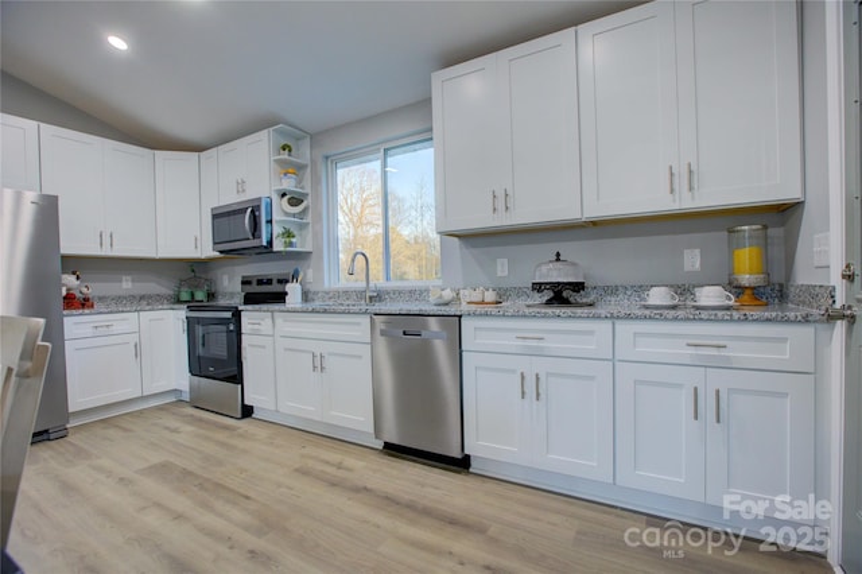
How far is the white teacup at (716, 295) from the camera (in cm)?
177.1
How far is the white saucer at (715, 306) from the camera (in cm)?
174.7
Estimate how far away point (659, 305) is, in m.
1.882
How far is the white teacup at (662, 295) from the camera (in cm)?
187.7
